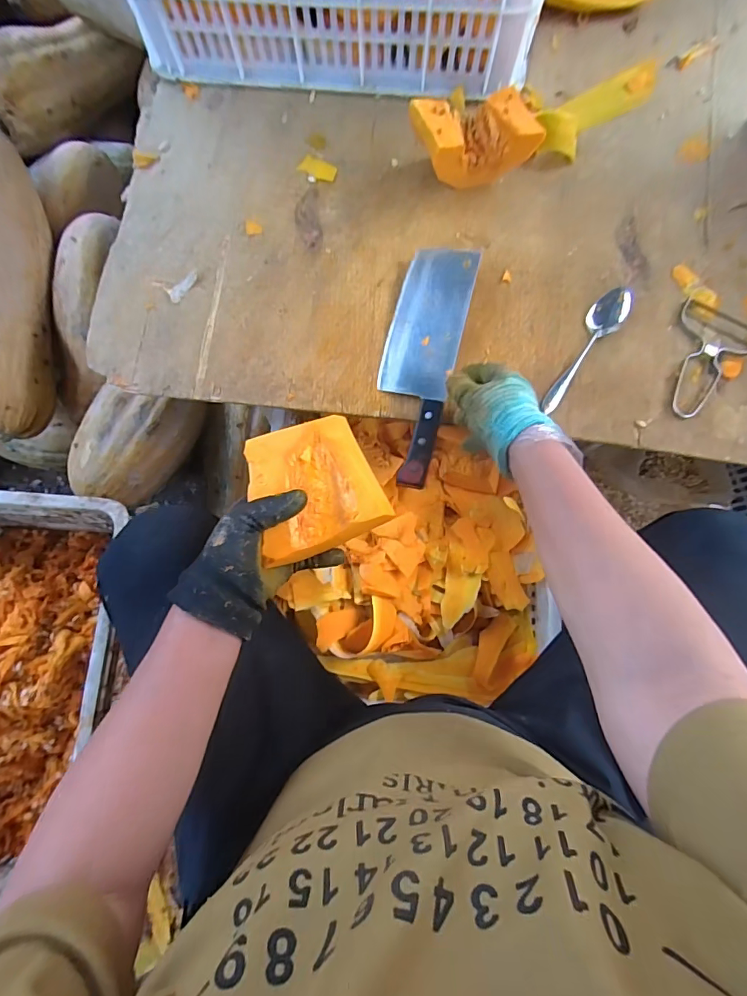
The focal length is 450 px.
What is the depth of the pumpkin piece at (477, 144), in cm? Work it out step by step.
Opposite edges: (414, 130), (545, 130)
True size ≈ 15.4 cm
Size in pixels = 545 − 414 = 131 px
Distance = focal length × true size / size in pixels = 450 × 15.4 / 131 = 52.9 cm
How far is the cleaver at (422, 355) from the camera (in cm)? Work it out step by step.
Opposite edges: (456, 249), (397, 484)
True size ≈ 27.5 cm
Size in pixels = √((456 − 397)² + (484 − 249)²) = 242 px
Distance = focal length × true size / size in pixels = 450 × 27.5 / 242 = 51.1 cm
